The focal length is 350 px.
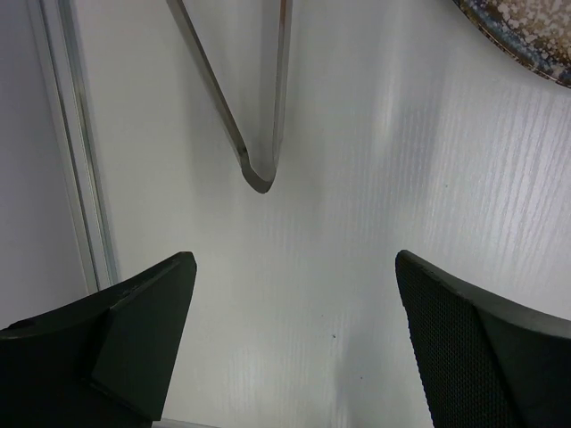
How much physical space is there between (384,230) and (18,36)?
10.77 inches

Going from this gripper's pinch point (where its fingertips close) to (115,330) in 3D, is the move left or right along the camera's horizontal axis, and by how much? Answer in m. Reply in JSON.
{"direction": "left", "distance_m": 0.045}

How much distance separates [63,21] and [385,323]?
0.29 metres

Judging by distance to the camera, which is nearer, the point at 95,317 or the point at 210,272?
the point at 95,317

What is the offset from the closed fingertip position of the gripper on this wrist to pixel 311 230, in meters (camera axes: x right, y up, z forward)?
(0.013, 0.009, 0.080)

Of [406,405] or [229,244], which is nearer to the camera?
[229,244]

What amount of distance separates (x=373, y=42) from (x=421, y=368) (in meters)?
0.16

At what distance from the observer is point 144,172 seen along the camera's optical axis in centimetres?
23.4

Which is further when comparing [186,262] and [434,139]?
[434,139]

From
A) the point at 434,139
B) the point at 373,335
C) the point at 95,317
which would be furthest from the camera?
the point at 373,335

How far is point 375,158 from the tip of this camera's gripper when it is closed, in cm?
9.1

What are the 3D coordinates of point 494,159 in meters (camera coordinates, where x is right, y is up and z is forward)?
(0.115, 0.031, 0.194)

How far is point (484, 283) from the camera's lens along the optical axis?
0.22 metres

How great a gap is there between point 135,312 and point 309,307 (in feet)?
0.55

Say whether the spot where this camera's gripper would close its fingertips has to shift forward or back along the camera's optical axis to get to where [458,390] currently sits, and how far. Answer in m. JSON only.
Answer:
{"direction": "back", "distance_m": 0.057}

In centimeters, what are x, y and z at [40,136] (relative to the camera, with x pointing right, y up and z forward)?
(-18.5, 5.8, 25.5)

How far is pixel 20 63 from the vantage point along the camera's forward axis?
0.768ft

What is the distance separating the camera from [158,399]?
112 mm

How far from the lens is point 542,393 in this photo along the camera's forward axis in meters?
0.06

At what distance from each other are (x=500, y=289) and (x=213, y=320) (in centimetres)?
20.3

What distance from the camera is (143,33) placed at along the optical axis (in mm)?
202

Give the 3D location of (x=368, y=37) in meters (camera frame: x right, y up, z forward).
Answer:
(0.041, 0.094, 0.184)

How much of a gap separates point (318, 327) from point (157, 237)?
0.440 feet

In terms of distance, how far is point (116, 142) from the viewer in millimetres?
230

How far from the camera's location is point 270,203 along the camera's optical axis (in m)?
0.23

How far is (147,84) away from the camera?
212 millimetres

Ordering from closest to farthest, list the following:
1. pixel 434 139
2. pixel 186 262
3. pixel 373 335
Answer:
pixel 186 262, pixel 434 139, pixel 373 335
